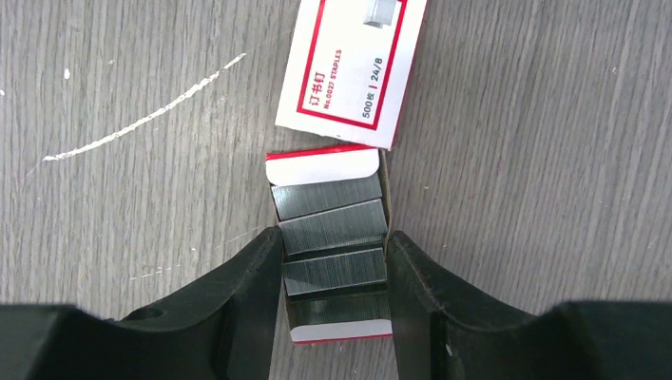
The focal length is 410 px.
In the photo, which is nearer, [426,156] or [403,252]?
[403,252]

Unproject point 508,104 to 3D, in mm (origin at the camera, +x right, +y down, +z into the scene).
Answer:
(62, -31, 147)

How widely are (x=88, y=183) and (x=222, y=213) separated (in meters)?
0.049

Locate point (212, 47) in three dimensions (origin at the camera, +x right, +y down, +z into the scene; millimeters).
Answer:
(-42, -49, 141)

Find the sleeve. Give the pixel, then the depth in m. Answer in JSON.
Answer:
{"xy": [352, 50], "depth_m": 0.130}

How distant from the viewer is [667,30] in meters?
0.144

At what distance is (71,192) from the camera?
0.147 m

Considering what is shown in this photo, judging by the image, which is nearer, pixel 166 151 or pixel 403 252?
pixel 403 252

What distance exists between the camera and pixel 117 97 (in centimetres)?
14.2

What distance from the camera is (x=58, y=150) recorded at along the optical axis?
14.5 cm

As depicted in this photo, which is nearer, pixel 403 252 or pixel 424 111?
pixel 403 252

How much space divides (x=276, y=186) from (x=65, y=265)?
86mm

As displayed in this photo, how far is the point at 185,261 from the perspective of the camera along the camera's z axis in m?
0.153

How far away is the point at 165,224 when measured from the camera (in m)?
0.150

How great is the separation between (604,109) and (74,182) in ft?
0.636

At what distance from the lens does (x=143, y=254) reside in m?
0.152

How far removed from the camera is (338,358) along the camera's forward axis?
16.1cm

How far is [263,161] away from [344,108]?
1.41 inches
